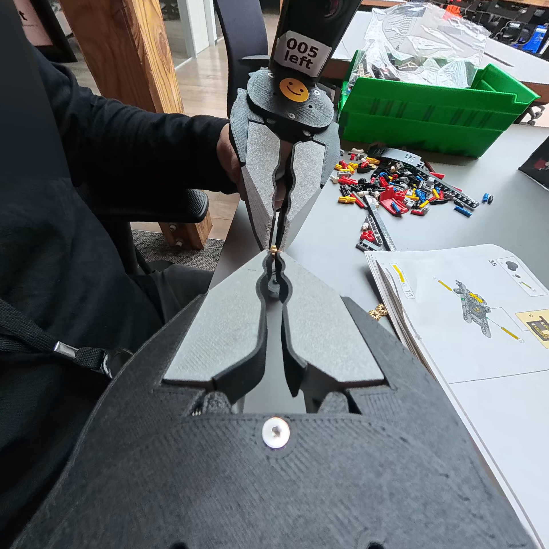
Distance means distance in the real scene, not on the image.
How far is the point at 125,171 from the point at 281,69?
0.801 ft

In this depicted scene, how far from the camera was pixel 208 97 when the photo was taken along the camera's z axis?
2544 millimetres

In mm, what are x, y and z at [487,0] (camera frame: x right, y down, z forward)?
(2282, -2927, 2463)

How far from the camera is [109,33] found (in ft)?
1.882

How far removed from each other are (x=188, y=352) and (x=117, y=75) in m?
0.907

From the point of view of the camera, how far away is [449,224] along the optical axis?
327 mm

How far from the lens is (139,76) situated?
2.098 feet

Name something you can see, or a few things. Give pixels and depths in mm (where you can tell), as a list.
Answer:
- green bin (431, 119): 407 mm
- gear (274, 248)
- dark grey round hub (273, 286)

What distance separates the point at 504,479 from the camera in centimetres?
14.8

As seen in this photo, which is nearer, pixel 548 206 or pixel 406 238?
pixel 406 238

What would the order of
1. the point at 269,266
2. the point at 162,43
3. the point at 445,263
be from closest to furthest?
the point at 269,266 < the point at 445,263 < the point at 162,43

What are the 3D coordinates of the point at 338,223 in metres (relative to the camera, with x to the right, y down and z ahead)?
(0.089, -0.071, 0.319)

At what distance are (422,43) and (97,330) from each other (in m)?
0.745

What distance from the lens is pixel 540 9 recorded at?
1.926 meters

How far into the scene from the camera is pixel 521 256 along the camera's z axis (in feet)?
0.964

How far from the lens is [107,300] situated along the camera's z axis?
224 millimetres

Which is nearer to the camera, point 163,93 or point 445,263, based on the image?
point 445,263

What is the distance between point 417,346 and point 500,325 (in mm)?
101
